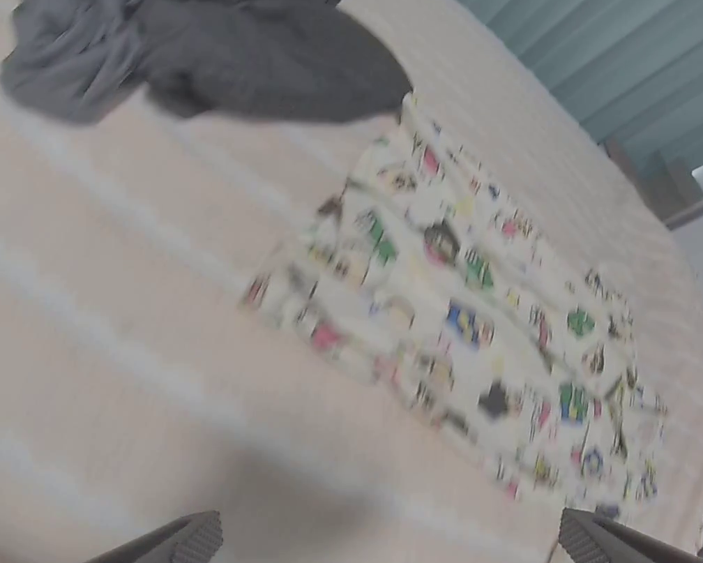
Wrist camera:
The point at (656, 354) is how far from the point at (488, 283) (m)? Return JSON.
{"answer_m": 0.496}
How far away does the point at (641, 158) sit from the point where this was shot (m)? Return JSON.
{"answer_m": 1.377}
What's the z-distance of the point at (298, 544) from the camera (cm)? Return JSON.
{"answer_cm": 17.2}
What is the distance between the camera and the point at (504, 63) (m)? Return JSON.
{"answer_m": 0.893}
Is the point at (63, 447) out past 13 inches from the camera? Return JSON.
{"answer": false}
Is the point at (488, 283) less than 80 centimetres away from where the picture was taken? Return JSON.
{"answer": true}
